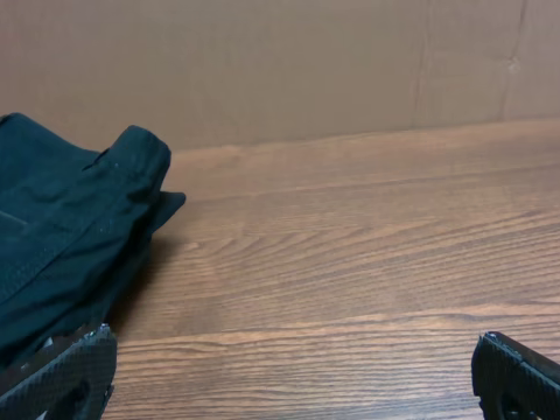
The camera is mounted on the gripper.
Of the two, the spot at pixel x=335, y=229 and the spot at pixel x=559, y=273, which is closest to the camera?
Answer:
The spot at pixel x=559, y=273.
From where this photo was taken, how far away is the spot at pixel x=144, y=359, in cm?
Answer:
29.3 centimetres.
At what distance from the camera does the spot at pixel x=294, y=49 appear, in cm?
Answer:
54.8 centimetres.
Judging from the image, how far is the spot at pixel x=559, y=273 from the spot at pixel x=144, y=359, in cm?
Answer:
35.7 centimetres.
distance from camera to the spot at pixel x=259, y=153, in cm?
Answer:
58.5 centimetres.
